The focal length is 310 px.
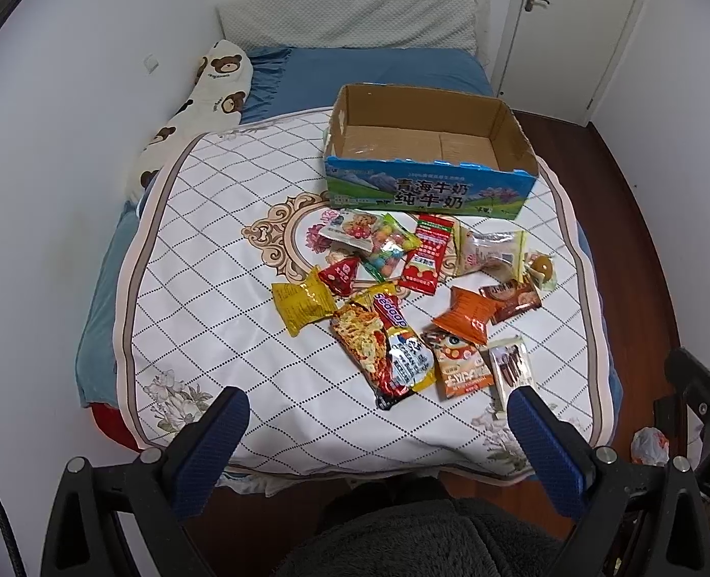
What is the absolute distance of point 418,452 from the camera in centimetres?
35.1

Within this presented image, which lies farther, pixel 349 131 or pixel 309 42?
pixel 309 42

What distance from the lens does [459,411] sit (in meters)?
0.367

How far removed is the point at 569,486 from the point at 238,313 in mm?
418

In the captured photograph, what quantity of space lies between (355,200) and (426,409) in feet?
1.042

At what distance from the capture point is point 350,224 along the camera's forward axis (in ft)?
1.492

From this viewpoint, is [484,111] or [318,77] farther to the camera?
[318,77]

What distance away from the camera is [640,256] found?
1.246m

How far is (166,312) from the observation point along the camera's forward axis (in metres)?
0.409

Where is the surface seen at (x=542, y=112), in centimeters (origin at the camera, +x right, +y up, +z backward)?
(131.8, 128.8, -169.4)

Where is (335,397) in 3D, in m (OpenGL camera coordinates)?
(-0.027, -0.140, -0.384)

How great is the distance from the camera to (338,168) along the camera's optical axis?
415 millimetres

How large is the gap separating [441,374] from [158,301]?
16.78 inches

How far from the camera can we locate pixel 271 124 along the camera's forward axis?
586 mm

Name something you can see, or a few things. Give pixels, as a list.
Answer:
- empty box (426, 155)
- walls (44, 257)

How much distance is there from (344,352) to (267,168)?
355 millimetres

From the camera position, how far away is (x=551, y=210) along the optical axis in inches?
19.25

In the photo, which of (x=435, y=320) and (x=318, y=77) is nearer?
(x=435, y=320)
